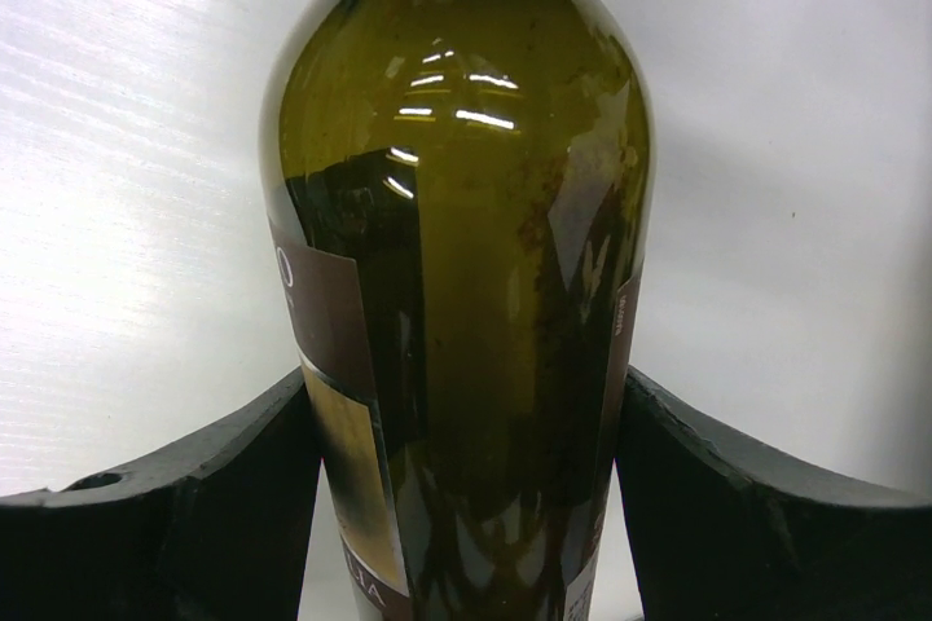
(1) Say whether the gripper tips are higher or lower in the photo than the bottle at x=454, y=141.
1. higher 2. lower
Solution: 2
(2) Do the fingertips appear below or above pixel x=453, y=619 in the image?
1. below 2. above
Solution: 2
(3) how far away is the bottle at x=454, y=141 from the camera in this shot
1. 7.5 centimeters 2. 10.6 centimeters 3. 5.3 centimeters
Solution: 1
